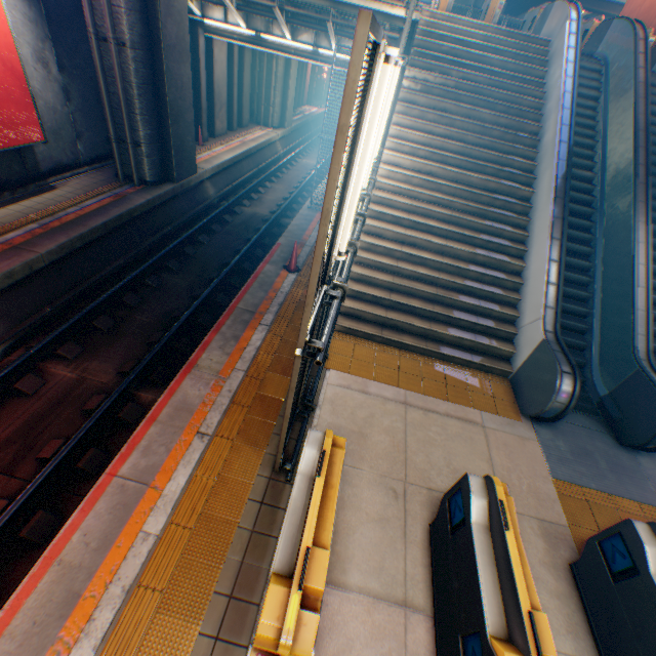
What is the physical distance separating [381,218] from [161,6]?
8.59m

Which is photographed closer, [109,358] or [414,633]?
[414,633]

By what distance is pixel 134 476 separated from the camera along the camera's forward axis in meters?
4.36

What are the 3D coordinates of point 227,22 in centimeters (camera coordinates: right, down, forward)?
(-399, -1208, 1295)

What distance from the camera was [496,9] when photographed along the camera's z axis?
11875mm

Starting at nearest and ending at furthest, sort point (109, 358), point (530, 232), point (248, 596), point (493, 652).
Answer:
point (493, 652) → point (248, 596) → point (109, 358) → point (530, 232)

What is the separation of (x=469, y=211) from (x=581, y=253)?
10.5 feet

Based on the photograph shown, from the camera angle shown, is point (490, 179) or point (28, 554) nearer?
point (28, 554)

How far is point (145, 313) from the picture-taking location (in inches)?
332

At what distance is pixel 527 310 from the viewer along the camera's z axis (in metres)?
7.24

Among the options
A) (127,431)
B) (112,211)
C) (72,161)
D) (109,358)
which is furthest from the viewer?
(72,161)

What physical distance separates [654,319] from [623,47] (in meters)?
8.07

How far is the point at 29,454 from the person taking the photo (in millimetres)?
5426

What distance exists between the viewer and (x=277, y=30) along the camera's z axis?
42.1ft

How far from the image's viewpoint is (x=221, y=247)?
1162 centimetres

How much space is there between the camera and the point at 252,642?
251 centimetres

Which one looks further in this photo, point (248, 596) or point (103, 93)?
point (103, 93)

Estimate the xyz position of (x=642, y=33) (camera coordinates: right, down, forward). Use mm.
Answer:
(9017, -8458, 9414)

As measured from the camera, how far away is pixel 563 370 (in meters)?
5.88

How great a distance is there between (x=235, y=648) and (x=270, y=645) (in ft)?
4.30

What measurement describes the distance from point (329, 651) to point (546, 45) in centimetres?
1519

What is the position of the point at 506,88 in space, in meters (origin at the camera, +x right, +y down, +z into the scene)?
(5.13, -6.86, 9.41)

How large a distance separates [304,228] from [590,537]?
10.3 m
